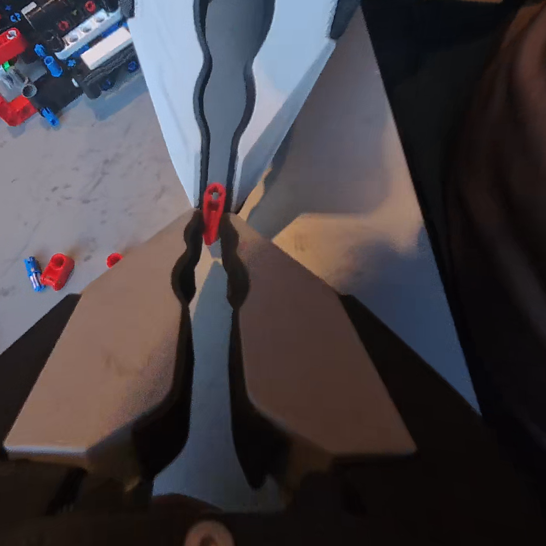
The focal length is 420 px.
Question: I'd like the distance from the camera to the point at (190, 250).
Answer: ~4.4 inches

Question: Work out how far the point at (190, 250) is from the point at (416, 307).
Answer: ~4.0 inches

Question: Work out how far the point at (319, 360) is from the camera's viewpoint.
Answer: ~3.2 inches

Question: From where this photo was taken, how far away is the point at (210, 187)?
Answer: ~5.5 inches

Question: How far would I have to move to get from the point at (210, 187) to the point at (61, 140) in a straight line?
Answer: ~4.2 inches

